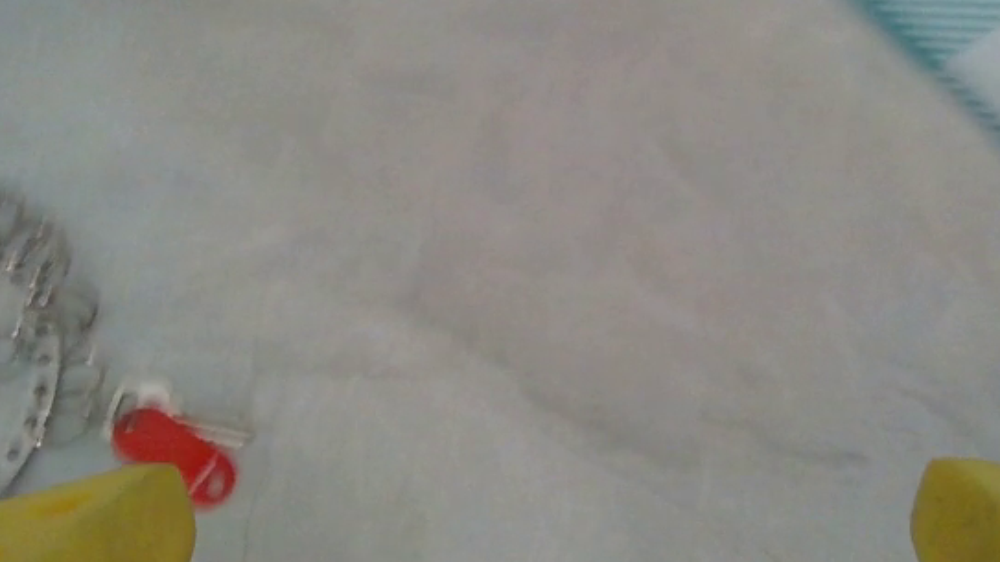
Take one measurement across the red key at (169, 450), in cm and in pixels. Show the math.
Real size ≈ 4.9 cm
Opposite edges: (121, 419), (231, 489)
Apparent size = √((231 - 121)² + (489 - 419)²) = 130 px
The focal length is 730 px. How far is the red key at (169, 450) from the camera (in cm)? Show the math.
Depth = focal length × real size / apparent size = 730 × 4.9 / 130 = 27.5 cm
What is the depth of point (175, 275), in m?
0.295
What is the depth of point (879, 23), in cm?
48.6
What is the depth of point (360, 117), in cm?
34.2
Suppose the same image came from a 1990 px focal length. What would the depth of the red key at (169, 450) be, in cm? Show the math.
Depth = focal length × real size / apparent size = 1990 × 4.9 / 130 = 75.0 cm
